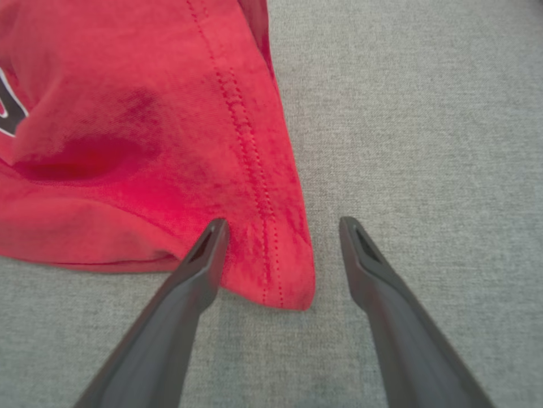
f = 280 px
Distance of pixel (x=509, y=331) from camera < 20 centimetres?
Yes

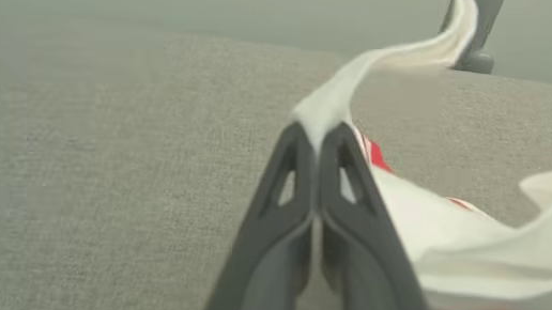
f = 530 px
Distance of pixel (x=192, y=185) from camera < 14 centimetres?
No

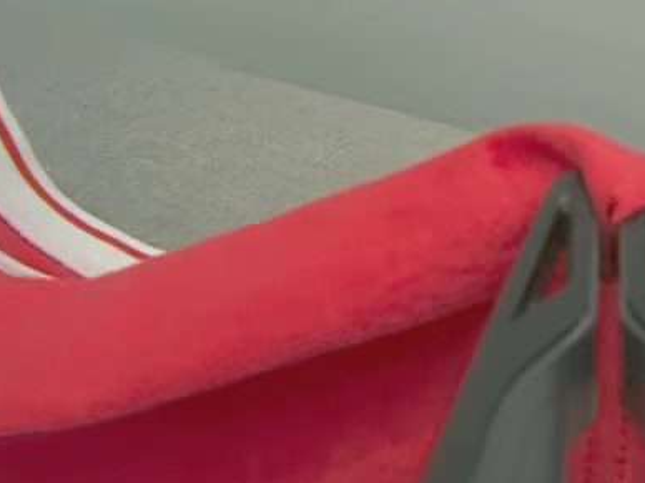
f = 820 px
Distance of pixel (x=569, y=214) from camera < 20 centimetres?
Yes

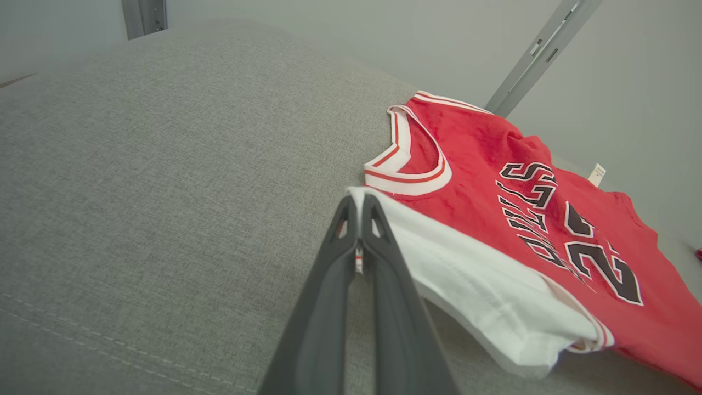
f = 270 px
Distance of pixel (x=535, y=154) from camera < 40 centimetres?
Yes

